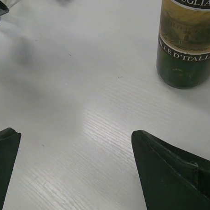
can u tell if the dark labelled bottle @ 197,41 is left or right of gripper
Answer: Going by the photo, right.
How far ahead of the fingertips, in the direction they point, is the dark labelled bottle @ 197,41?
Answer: Estimated 89 millimeters.
